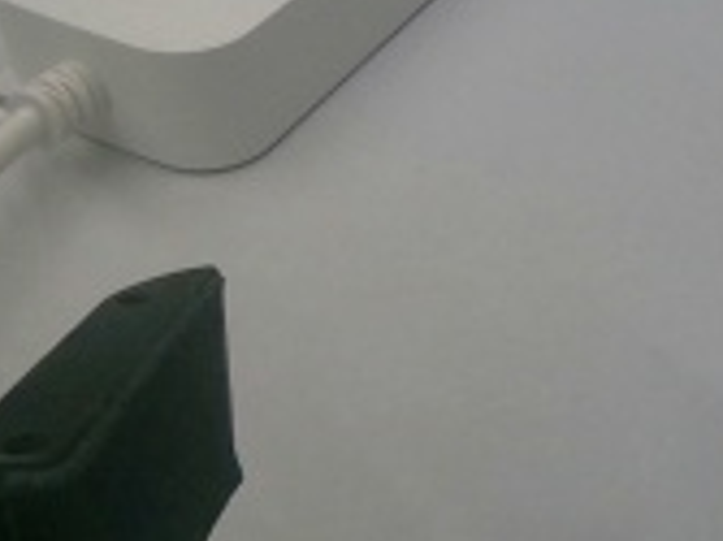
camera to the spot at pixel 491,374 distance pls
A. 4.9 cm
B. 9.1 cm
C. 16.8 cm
C
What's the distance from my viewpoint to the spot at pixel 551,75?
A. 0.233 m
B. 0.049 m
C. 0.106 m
A
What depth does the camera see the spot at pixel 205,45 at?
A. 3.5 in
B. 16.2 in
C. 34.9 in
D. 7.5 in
D
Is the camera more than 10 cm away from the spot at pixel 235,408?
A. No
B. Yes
B
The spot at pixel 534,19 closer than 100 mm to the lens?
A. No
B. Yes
A
